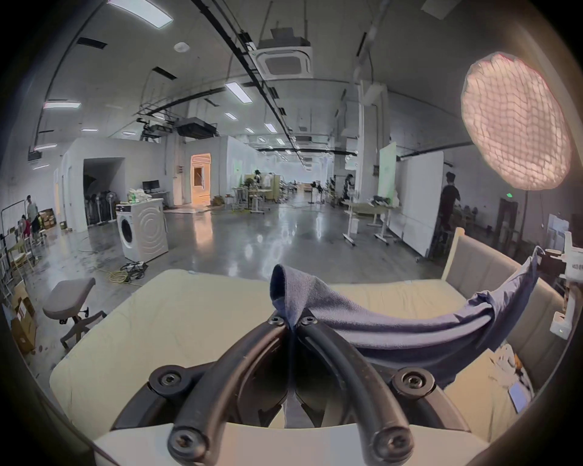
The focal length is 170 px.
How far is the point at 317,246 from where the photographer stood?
2.932 metres

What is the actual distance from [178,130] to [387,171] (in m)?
7.050

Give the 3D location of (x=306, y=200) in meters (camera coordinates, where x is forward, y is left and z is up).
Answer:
(6.744, -0.579, 1.325)

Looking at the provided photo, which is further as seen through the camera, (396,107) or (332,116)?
(332,116)

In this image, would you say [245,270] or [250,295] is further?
[245,270]

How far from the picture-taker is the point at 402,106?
4.525 m

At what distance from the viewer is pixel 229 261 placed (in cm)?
229.0

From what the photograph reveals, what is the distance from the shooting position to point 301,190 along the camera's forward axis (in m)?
6.642

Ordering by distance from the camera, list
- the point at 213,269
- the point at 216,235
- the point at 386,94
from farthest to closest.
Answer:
the point at 386,94
the point at 216,235
the point at 213,269

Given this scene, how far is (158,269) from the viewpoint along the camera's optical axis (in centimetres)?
184.9

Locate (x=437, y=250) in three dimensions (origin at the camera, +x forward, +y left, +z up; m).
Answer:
(2.314, -2.530, -0.285)

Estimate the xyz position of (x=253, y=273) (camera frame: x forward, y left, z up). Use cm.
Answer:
(202.1, 46.1, -48.4)

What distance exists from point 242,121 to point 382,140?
5303 millimetres

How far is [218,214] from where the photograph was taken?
510.1cm

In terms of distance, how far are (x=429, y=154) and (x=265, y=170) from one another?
19.492 feet

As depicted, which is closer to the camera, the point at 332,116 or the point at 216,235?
the point at 216,235

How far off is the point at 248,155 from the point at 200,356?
7.361 meters

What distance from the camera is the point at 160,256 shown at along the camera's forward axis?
218.5 centimetres

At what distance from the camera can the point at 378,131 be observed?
471.1 centimetres

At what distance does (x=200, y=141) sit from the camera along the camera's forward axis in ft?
18.987

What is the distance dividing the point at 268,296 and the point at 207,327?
346 mm

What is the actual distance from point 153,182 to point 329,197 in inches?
279.92

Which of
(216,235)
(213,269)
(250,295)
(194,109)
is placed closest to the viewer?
(250,295)
